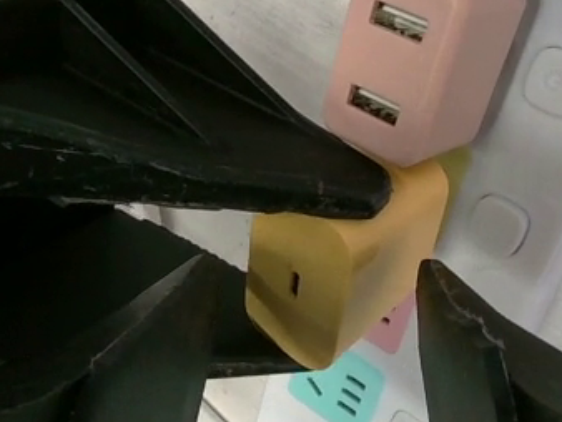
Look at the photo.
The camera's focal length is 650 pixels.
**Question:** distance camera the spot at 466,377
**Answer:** About 9.1 cm.

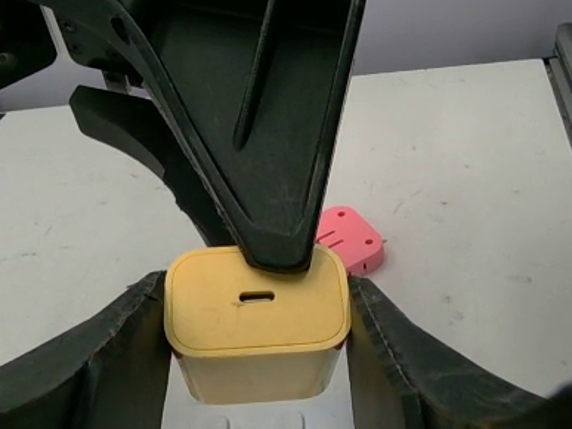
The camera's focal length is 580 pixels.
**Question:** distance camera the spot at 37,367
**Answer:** About 8.5 cm.

